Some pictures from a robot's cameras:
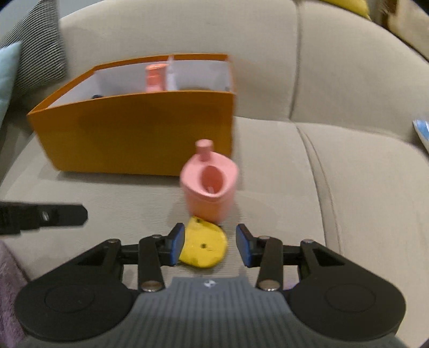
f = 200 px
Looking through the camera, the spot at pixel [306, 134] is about 13.3 inches away.
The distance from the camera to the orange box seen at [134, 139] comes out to 8.3 inches.
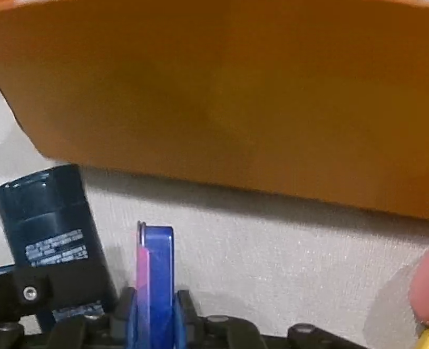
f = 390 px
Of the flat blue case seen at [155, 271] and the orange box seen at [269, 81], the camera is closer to the flat blue case.
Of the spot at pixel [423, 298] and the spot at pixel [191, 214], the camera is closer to the spot at pixel [423, 298].
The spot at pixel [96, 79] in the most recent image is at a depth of 7.2 inches.
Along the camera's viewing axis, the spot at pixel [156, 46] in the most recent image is 6.3 inches out.
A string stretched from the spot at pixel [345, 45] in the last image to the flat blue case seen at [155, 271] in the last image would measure 4.1 inches.
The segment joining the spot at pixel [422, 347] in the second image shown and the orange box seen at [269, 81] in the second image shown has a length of 5.7 inches.
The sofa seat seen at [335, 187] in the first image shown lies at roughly 10.3 inches from the camera.
